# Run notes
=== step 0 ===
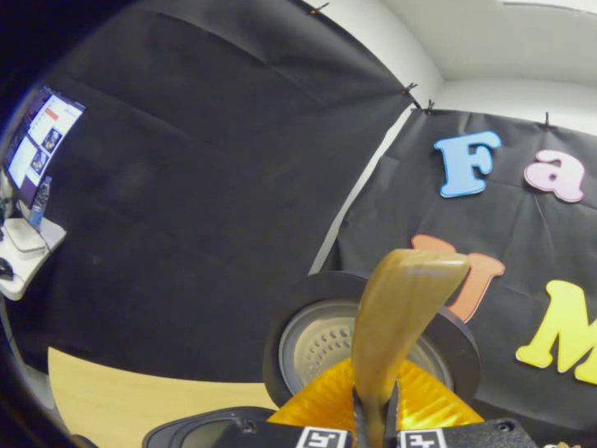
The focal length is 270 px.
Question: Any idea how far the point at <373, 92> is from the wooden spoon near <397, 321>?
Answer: 51.4 inches.

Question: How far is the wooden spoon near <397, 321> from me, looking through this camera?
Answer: 3.2 inches.

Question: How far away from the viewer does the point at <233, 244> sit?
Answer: 39.2 inches.

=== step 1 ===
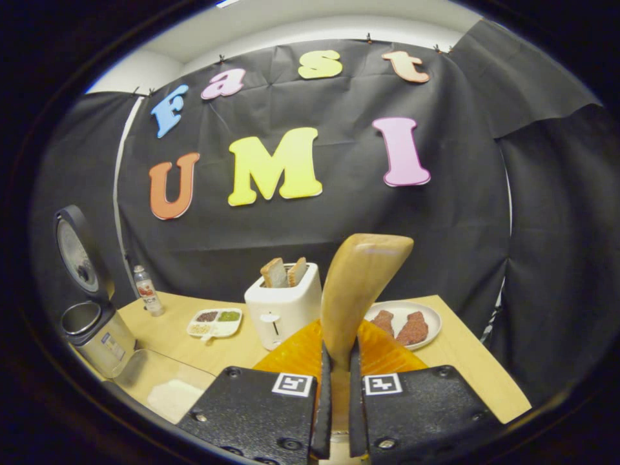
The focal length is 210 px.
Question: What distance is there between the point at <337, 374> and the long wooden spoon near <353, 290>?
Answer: 2.0 inches.

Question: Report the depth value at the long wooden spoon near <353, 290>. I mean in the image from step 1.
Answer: 3.3 inches.

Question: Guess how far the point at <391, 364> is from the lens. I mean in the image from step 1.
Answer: 2.9 inches.

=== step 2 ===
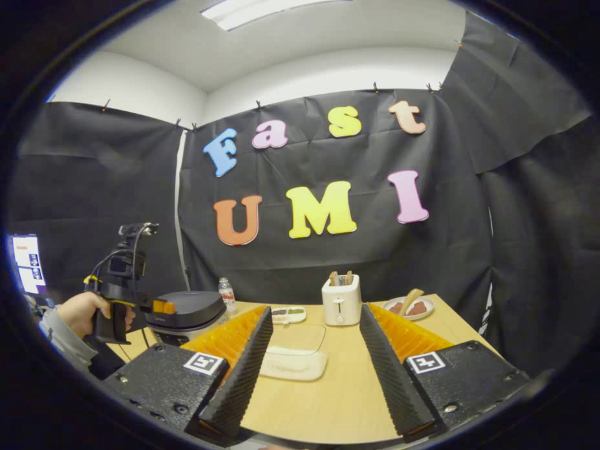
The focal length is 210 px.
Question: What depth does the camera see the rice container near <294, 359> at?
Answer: 18.4 inches.

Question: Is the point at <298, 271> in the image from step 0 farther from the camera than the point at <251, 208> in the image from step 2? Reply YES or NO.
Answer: NO.

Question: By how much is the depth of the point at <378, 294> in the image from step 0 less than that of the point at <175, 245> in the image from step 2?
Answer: 39.7 inches.

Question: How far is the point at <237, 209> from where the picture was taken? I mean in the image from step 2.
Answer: 44.7 inches.

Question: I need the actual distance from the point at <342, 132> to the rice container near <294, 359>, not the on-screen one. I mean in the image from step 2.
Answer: 50.3 inches.

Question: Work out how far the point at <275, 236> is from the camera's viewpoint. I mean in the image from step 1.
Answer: 28.5 inches.

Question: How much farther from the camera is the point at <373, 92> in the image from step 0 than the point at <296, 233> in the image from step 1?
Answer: 15.3 inches.

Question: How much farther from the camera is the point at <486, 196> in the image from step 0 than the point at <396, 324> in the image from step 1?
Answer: 10.4 inches.

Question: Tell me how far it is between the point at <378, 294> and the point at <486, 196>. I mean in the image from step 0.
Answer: 33.2 inches.

